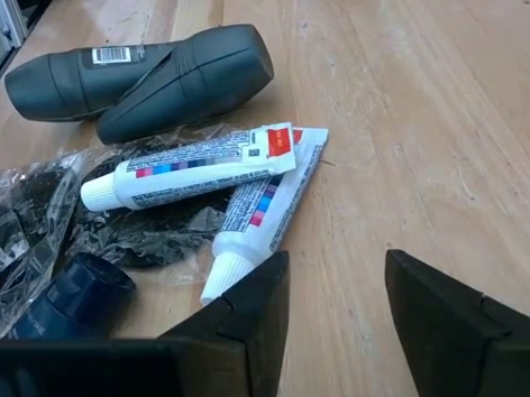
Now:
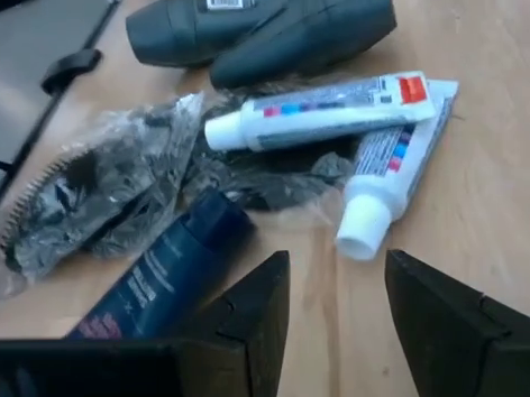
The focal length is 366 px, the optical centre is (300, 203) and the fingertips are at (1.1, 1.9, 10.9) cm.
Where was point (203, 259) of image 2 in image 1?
[71, 332]
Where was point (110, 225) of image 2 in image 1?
out of view
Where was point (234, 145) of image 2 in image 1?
[111, 205]
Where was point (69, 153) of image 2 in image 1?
out of view
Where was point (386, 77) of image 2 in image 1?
[257, 130]
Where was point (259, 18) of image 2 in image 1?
[144, 73]
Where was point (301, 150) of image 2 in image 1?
[178, 206]
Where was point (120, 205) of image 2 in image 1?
out of view
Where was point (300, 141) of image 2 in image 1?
[175, 198]
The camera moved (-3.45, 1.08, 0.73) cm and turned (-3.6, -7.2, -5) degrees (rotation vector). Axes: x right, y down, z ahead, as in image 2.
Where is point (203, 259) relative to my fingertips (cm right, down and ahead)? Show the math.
Same point in image 1: (71, 332)
Lens distortion: small
Without the rotation = (71, 332) rotated by (3.6, 7.2, 5) degrees = (126, 282)
Parallax in x = 126 − 203 = -77 px
Pixels from centre = 126 − 300 = -174 px
Depth = (focal length × move right − pixels from centre × move ahead) ÷ parallax = (366 × (-3.45) − (-174) × 0.73) ÷ (-77) = (-1262.7 − (-127.02)) ÷ (-77) = -1135.68 ÷ (-77) = 14.7 cm
Right of the camera = (x − centre x) × depth ÷ focal length = (203 − 300) × 14.7 ÷ 366 = -3.9 cm
Down from the camera = (y − centre y) × depth ÷ focal length = (259 − 203) × 14.7 ÷ 366 = 2.2 cm
Offset = (right, down, depth) − fingertips = (-3.9, 2.2, 14.7) − (1.1, 1.9, 10.9) = (-5.0, 0.3, 3.8) cm
Between the fingers? no
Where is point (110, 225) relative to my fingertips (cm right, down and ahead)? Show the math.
Same point in image 1: out of view, so can't triangulate
Estimated depth ≈ 17.7 cm
Right of the camera = (x − centre x) × depth ÷ focal length = (110 − 300) × 17.7 ÷ 366 = -9.2 cm
Down from the camera = (y − centre y) × depth ÷ focal length = (225 − 203) × 17.7 ÷ 366 = 1.1 cm
Offset = (right, down, depth) − fingertips = (-9.2, 1.1, 17.7) − (1.1, 1.9, 10.9) = (-10.3, -0.8, 6.8) cm
Between the fingers? no
